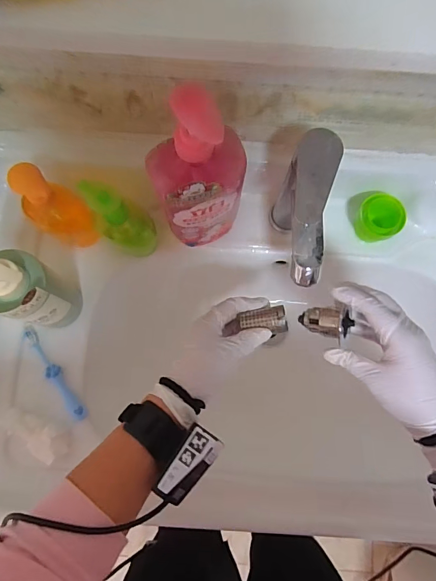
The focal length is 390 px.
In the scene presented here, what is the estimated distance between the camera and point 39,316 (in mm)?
425

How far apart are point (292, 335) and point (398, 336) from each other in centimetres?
32.4

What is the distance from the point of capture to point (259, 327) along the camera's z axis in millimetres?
431

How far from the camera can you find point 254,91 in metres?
0.399

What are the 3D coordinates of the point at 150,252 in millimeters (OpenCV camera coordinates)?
(-95, -54, 542)

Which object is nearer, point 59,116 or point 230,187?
point 230,187

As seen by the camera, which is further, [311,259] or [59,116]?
[59,116]

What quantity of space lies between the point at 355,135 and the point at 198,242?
0.234m

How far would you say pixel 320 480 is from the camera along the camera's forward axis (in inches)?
23.96

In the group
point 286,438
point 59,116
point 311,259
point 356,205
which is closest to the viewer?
point 311,259

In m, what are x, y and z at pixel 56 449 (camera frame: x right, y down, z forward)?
(-0.205, 0.202, 0.491)

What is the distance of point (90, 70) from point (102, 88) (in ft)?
0.074

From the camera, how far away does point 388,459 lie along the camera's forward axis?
1.908ft

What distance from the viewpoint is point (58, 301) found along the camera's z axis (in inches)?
17.34

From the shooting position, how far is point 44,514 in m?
0.322

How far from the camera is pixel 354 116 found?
0.433 m

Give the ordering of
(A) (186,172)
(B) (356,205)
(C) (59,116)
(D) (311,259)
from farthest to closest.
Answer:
(B) (356,205) → (C) (59,116) → (D) (311,259) → (A) (186,172)

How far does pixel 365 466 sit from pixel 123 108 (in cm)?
60.4

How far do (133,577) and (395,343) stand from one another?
478 millimetres

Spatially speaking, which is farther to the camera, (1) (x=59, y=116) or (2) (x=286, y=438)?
(2) (x=286, y=438)

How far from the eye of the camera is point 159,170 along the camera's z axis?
1.250 feet

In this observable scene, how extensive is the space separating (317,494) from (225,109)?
566mm

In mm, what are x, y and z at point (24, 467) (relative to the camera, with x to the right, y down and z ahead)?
(-242, 221, 483)
